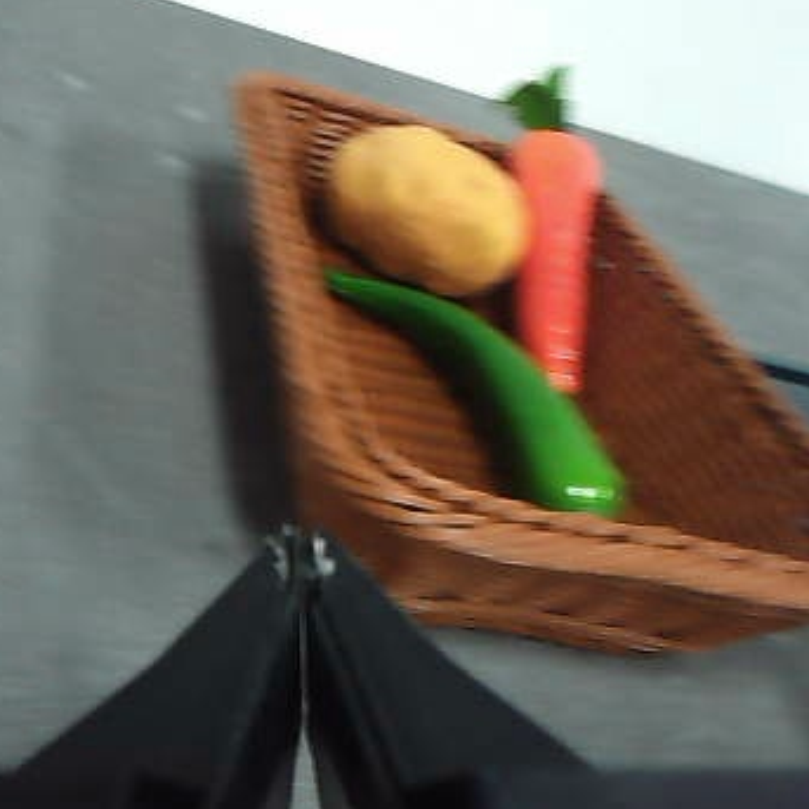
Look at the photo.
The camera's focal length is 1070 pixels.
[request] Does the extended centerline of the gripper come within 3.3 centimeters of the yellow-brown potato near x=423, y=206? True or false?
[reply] false
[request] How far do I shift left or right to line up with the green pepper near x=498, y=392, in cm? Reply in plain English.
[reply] The side-to-side move that centers the gripper on the green pepper near x=498, y=392 is 6.9 centimeters right.
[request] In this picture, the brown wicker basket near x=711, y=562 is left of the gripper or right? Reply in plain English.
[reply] The side of the gripper that the brown wicker basket near x=711, y=562 is on is the right.
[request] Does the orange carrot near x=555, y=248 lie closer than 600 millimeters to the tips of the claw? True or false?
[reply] true
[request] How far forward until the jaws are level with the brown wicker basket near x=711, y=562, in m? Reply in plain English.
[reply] The forward distance from the fingertips along the gripper's axis to the brown wicker basket near x=711, y=562 is 0.127 meters.
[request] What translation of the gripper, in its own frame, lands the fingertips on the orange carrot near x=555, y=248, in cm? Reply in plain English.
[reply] The hand-frame displacement from the fingertips to the orange carrot near x=555, y=248 is 10.8 centimeters right, 4.8 centimeters down and 33.1 centimeters forward.
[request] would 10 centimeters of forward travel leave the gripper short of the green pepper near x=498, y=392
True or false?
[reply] true
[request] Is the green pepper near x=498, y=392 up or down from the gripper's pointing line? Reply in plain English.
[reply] To aim directly at the green pepper near x=498, y=392, the end effector must shift, in its own frame, down.
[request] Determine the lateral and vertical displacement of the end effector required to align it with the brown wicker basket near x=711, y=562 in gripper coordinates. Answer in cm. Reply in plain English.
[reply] Aligning the claw with the brown wicker basket near x=711, y=562 in the gripper's own frame takes 10.6 centimeters right and 7.7 centimeters down.
